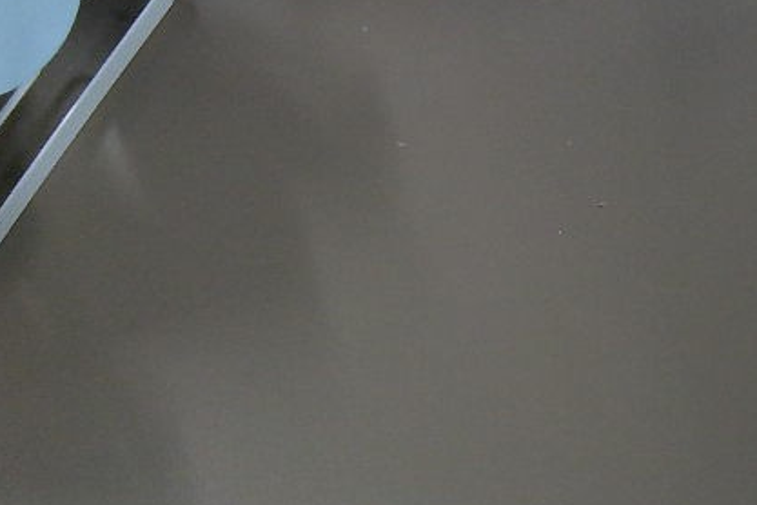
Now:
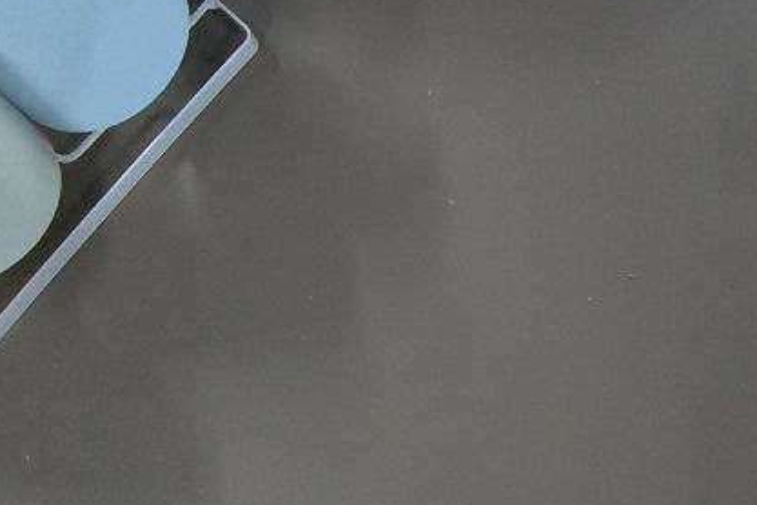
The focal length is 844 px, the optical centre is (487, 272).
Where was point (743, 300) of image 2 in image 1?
[721, 218]
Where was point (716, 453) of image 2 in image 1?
[707, 382]
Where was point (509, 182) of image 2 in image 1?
[460, 117]
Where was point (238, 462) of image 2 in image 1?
[203, 443]
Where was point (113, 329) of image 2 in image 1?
[54, 316]
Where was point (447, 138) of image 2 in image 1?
[389, 76]
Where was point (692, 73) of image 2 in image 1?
out of view
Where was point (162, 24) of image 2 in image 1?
out of view
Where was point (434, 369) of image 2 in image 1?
[401, 324]
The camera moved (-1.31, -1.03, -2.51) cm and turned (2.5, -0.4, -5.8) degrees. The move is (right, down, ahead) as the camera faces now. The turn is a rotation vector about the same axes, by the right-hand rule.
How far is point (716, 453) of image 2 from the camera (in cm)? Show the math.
In image 1: (707, 382)
Lens distortion: small
With the camera's turn undone = (707, 382) rotated by (-2.5, 0.4, 5.8) degrees = (701, 442)
Shift in x = 701 − 716 = -15 px
Pixels from centre = 701 − 487 = 214 px
Depth = (focal length × move right − pixels from centre × move ahead) / shift = (844 × (-1.31) − 214 × (-2.51)) / (-15) = (-1105.64 − (-537.14)) / (-15) = -568.5 / (-15) = 37.9 cm
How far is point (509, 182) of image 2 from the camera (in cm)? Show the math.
In image 1: (460, 117)
Lens distortion: small
With the camera's turn undone = (460, 117) rotated by (-2.5, 0.4, 5.8) degrees = (480, 153)
Shift in x = 480 − 509 = -29 px
Pixels from centre = 480 − 487 = -7 px
Depth = (focal length × move right − pixels from centre × move ahead) / shift = (844 × (-1.31) − (-7) × (-2.51)) / (-29) = (-1105.64 − 17.57) / (-29) = -1123.21 / (-29) = 38.7 cm
